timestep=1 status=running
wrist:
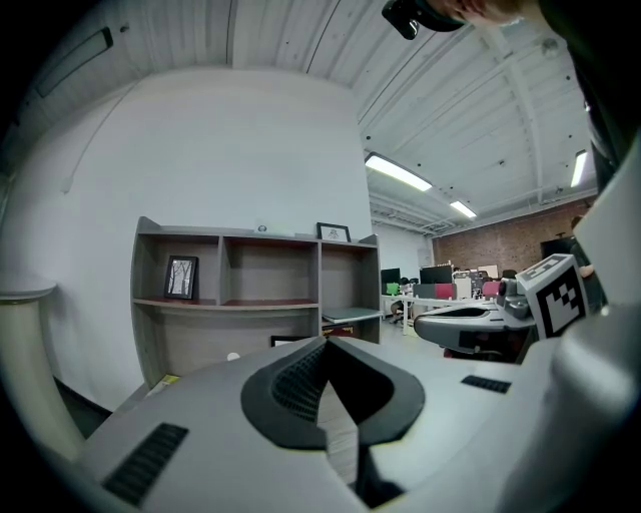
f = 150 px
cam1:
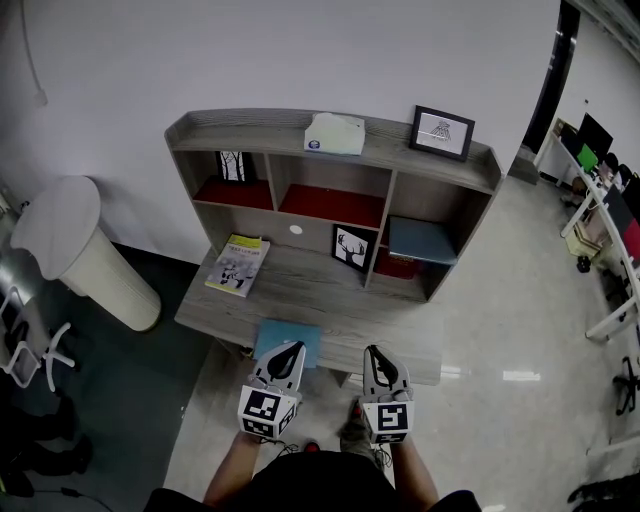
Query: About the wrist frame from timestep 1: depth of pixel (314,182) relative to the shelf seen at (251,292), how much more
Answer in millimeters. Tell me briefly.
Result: Around 149 millimeters deeper.
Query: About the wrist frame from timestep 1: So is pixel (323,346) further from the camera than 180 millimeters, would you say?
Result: No
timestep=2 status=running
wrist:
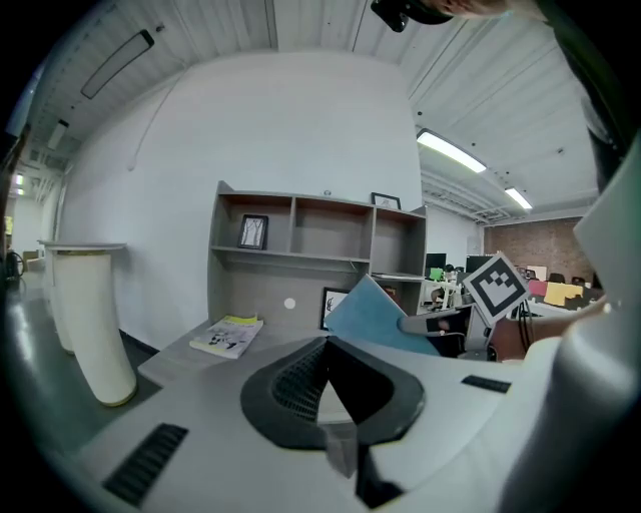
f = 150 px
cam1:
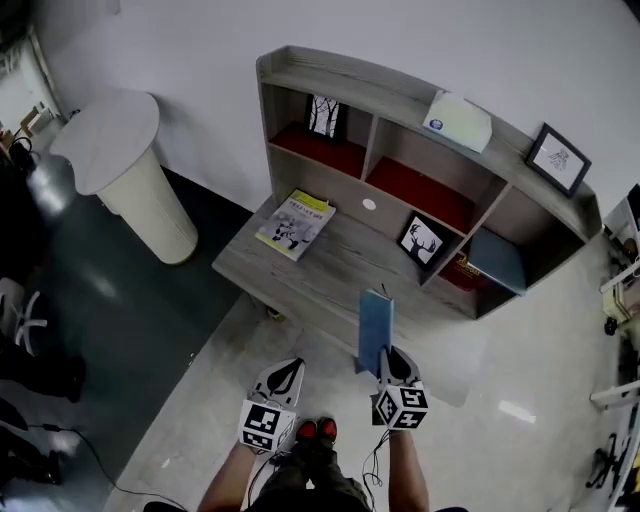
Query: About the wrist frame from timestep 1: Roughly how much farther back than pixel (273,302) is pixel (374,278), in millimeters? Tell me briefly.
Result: Around 104 millimeters, I think.
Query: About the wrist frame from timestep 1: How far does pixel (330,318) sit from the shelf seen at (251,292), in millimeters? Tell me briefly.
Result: Close to 301 millimeters.
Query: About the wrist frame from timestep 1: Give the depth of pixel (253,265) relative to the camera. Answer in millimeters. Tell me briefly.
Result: Estimated at 542 millimeters.
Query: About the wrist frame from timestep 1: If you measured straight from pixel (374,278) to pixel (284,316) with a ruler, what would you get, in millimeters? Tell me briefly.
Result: Roughly 388 millimeters in a straight line.
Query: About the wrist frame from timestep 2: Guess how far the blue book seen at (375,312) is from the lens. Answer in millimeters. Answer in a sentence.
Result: The blue book seen at (375,312) sits about 257 millimeters away.
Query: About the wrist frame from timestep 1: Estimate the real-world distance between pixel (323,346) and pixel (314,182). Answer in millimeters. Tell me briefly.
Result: ~722 millimeters
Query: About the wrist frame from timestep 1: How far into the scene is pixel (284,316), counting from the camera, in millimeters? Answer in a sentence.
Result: Pixel (284,316) sits about 555 millimeters away.
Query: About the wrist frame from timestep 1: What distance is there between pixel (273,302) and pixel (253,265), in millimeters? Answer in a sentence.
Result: I get 161 millimeters.
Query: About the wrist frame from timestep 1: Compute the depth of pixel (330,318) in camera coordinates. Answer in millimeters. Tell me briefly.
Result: Around 492 millimeters.
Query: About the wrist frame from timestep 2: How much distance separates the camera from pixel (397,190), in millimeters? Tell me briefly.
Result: 696 millimeters from the camera.
